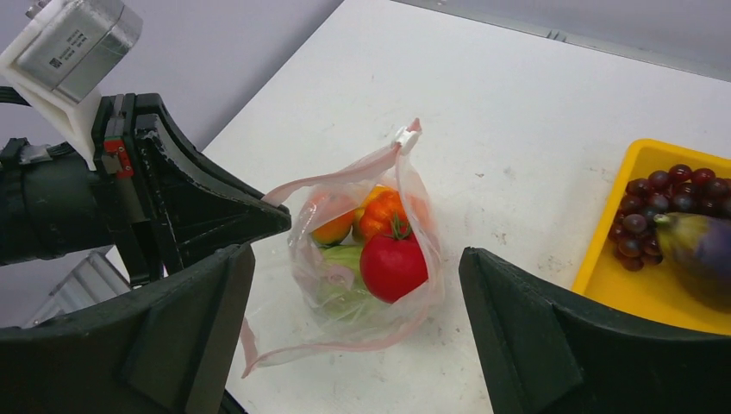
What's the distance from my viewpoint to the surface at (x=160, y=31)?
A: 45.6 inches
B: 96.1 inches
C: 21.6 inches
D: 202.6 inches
C
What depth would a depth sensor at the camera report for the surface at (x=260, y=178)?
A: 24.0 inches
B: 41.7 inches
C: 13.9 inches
A
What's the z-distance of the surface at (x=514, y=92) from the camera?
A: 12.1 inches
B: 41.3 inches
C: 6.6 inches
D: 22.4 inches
D
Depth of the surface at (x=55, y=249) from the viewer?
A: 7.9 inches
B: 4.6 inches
A
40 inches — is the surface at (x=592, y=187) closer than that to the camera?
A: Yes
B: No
A
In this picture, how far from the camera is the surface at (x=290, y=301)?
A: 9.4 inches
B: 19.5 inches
B
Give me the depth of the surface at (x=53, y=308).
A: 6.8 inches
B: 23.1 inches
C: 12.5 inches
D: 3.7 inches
B
